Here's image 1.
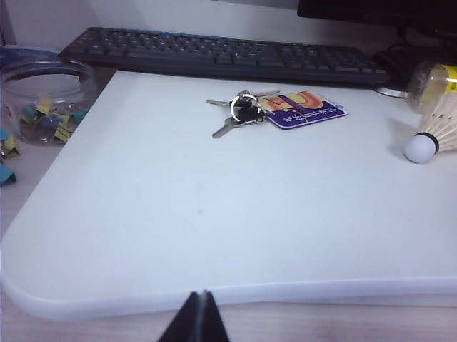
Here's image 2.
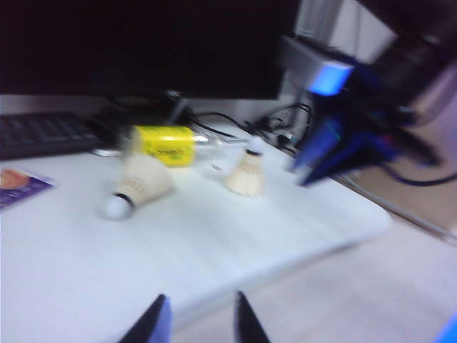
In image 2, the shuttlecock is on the left.
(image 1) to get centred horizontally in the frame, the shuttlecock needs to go left.
